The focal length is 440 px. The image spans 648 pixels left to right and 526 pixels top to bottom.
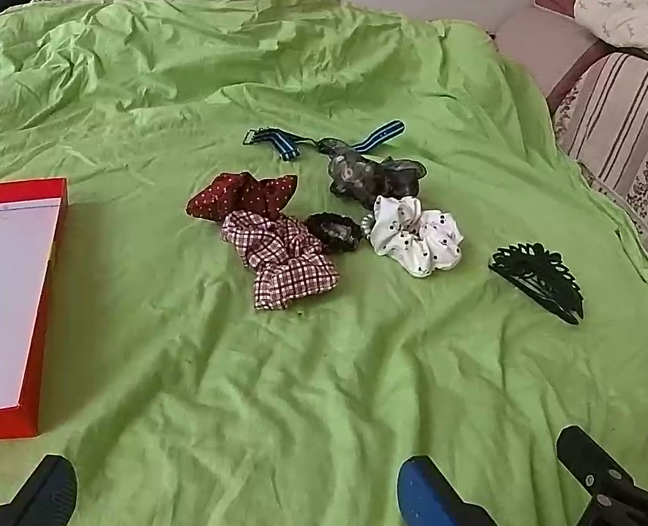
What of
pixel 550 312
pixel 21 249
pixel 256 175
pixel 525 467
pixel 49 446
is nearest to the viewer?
pixel 49 446

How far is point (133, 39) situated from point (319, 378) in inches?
22.49

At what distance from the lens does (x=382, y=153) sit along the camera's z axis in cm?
58.1

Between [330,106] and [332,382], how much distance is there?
0.479m

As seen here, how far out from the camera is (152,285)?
0.298 meters

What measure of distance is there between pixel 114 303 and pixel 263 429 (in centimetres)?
14.2

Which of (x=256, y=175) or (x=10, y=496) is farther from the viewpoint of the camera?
(x=256, y=175)

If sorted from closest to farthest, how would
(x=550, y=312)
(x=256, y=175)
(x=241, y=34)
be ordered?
(x=550, y=312) < (x=256, y=175) < (x=241, y=34)

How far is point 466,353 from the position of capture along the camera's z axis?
12.26 inches

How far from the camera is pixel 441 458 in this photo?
231mm

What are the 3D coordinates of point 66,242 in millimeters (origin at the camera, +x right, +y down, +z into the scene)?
(-212, -25, 318)

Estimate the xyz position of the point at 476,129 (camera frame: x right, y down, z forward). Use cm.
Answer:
(23.1, -20.3, 60.1)

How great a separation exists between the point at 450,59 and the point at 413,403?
1.965 feet

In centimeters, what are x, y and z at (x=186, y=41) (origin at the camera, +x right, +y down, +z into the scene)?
(-18.7, -34.5, 57.2)

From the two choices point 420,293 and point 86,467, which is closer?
point 86,467

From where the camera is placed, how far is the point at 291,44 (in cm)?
60.0

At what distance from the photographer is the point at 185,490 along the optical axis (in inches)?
7.18

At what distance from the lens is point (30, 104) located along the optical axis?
1.624ft

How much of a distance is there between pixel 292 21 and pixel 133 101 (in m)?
0.272

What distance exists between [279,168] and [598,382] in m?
0.394

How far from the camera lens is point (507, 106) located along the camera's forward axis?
2.076 ft

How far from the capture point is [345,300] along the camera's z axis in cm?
33.4

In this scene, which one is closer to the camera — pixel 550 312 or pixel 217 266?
pixel 217 266
